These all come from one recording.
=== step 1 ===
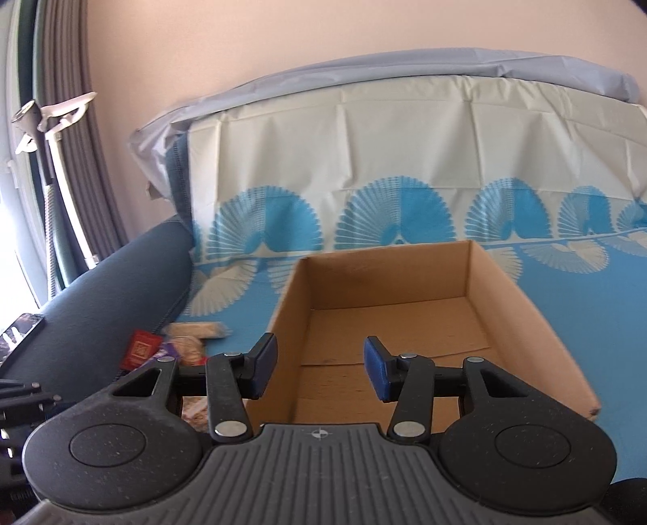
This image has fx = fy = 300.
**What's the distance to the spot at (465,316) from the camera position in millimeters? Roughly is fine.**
about 431 mm

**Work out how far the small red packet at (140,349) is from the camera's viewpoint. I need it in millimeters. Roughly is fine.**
about 439 mm

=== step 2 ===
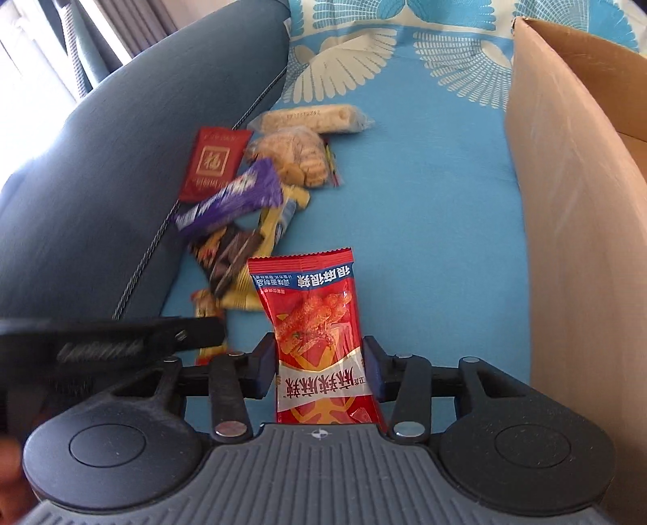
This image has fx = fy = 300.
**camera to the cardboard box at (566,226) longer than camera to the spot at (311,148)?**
no

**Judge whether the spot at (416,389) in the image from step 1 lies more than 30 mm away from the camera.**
yes

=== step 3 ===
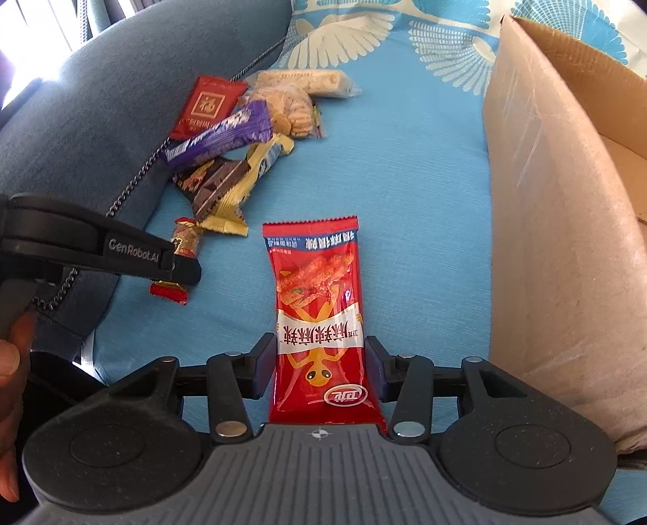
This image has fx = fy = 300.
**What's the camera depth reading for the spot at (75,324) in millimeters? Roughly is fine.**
about 184 mm

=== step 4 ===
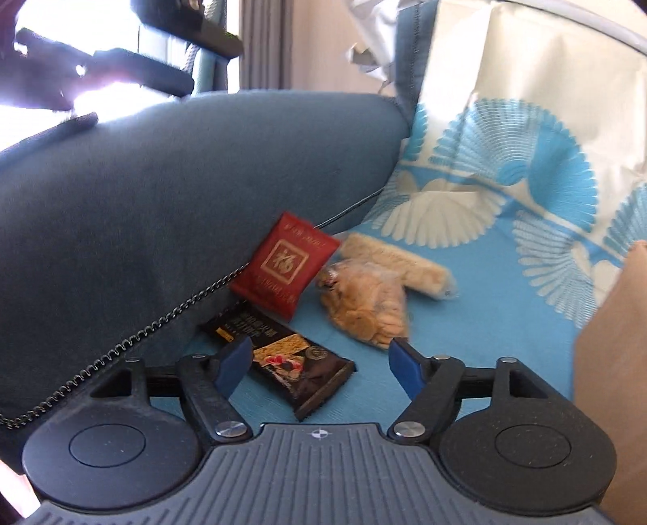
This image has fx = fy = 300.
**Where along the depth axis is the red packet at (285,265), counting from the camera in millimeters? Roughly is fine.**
about 239 mm

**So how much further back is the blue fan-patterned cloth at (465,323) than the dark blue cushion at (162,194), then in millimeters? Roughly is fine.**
about 93 mm

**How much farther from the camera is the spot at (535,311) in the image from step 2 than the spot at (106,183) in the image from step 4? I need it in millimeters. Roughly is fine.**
22 mm

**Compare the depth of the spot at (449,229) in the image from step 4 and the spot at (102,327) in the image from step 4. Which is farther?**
the spot at (449,229) in the image from step 4

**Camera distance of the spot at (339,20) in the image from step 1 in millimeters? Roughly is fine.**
about 664 mm

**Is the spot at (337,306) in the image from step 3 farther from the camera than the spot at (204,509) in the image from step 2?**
yes

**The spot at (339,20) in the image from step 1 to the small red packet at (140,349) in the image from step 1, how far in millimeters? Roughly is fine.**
about 970 mm

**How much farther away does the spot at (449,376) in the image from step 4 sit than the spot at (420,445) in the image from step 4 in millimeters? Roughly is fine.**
about 28 mm

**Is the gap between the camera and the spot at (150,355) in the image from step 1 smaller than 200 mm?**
no

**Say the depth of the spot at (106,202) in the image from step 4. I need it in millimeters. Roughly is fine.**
about 136 mm

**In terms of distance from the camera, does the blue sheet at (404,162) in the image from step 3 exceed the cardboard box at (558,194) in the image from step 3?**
yes

